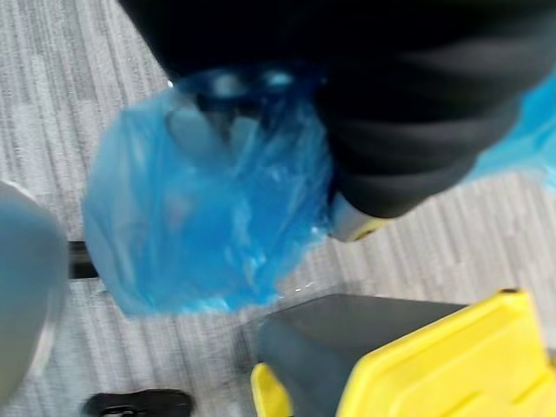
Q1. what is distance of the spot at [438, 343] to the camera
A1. about 28.0 cm

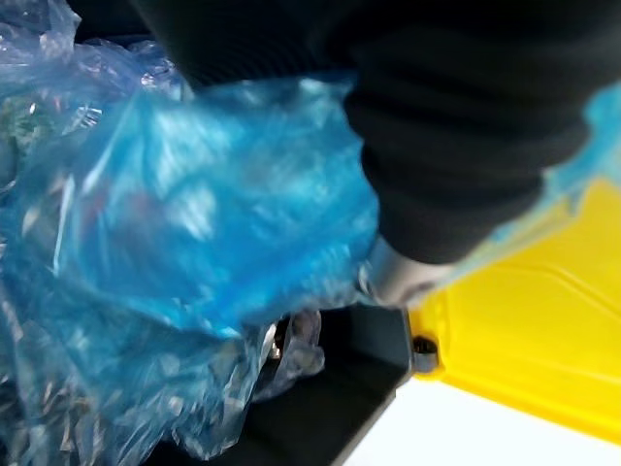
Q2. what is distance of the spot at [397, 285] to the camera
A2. about 10.2 cm

